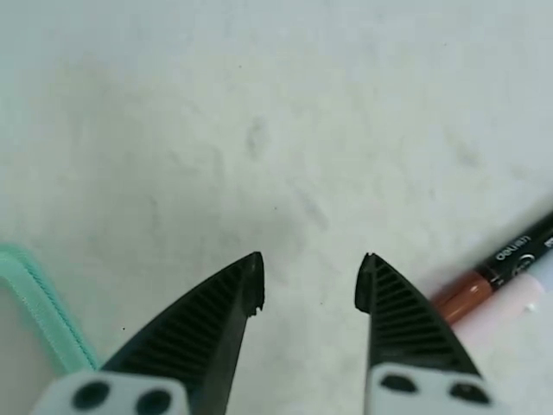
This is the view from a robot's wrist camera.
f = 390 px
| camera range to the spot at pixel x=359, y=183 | 17.6 cm. |
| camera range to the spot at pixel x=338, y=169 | 17.8 cm. |
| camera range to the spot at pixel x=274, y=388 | 17.4 cm. |
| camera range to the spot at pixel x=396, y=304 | 10.2 cm. |
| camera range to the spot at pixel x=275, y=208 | 18.0 cm. |
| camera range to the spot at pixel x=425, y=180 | 17.3 cm. |
